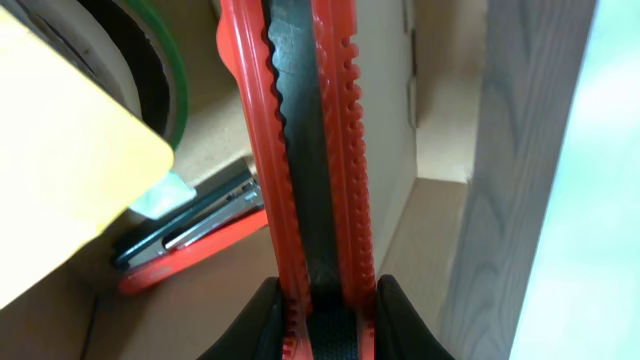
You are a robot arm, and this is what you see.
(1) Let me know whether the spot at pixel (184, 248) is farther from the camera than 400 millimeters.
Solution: No
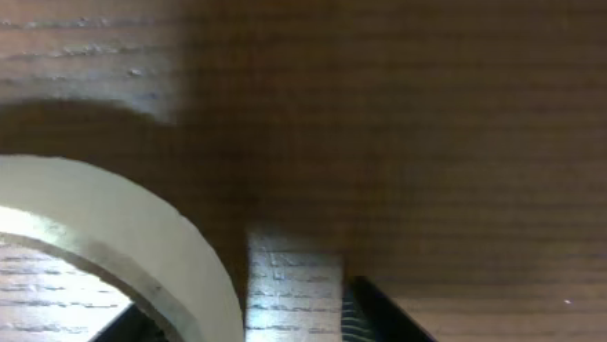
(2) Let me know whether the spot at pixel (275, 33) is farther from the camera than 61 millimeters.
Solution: Yes
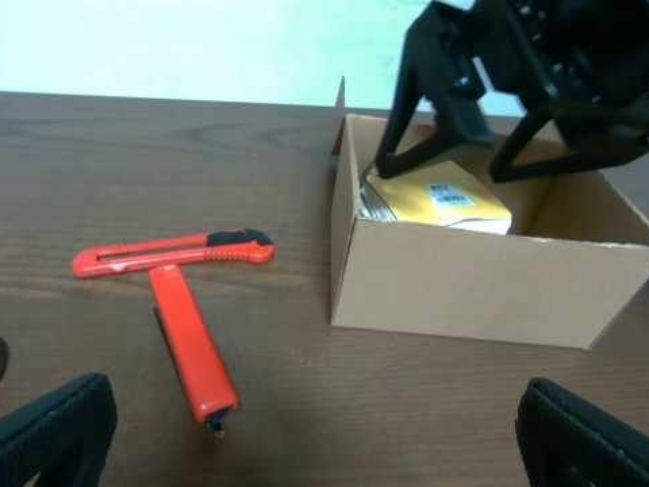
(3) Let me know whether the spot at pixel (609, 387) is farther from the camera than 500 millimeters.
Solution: No
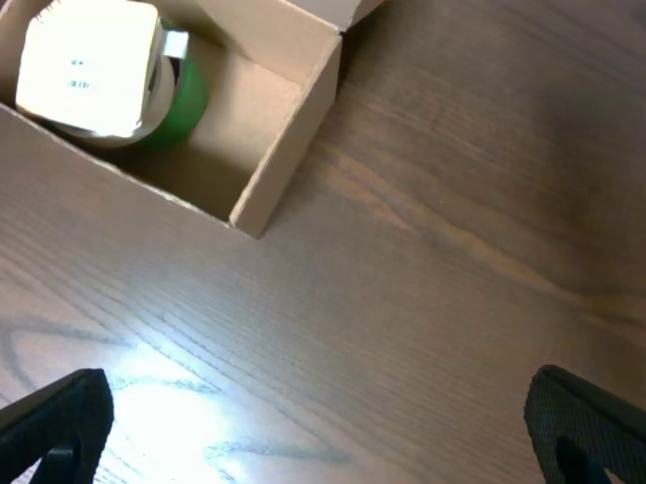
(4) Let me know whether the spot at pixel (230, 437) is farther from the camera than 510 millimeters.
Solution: No
